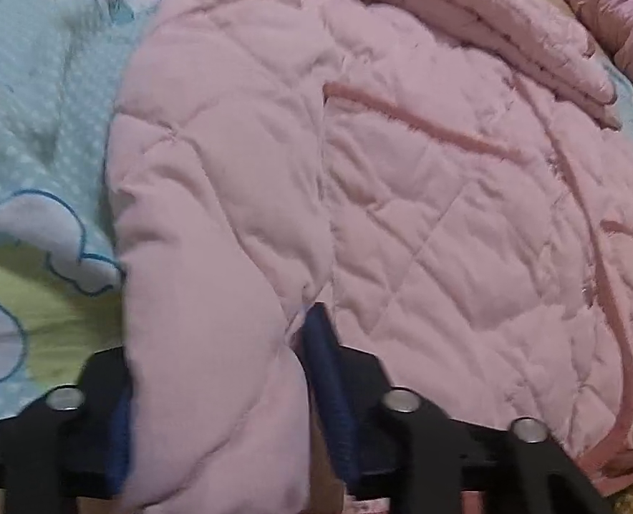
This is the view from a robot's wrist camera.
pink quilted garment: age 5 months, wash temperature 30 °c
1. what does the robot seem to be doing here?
handling or folding a jacket
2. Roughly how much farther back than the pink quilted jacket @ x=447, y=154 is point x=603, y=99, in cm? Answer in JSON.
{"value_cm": 18.1}
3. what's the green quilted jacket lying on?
the quilted jacket is actually pink, and it's lying on a patterned fabric with light blue and green areas.
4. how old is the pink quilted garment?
the pink quilted garment is 5 months old.
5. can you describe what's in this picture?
a pink quilted garment with darker pink trim is spread out on a printed cloth with cloud shapes and small dots. black gripper fingers with blue pads come in from the bottom, on either side of one of its sleeves.
